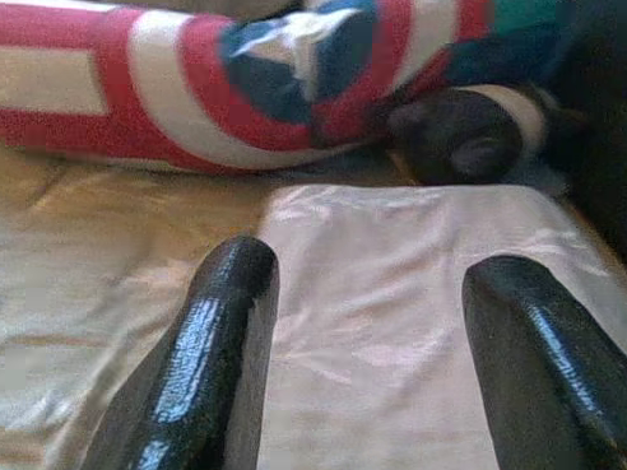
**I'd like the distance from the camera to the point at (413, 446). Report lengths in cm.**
It's 33.7 cm away.

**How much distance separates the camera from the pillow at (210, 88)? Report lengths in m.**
0.643 m from the camera.

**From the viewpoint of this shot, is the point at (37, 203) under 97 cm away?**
Yes.

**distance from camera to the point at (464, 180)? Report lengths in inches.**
Maybe 24.5 in.

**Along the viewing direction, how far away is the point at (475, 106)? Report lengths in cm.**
Maybe 65.3 cm.

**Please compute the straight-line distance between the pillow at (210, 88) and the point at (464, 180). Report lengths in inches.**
It comes to 12.9 in.

